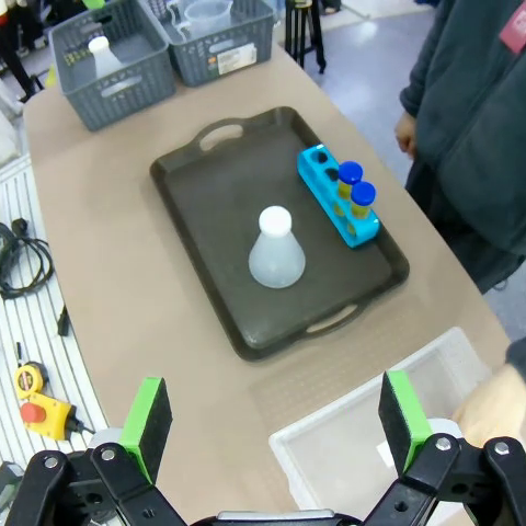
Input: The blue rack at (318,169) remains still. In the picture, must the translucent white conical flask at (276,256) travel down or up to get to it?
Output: up
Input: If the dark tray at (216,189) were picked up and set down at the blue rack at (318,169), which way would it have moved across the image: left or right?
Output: right
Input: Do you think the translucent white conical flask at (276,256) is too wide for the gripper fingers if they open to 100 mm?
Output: no
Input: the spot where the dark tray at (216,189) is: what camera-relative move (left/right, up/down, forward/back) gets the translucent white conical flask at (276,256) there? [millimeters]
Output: left 99, up 120, forward 137
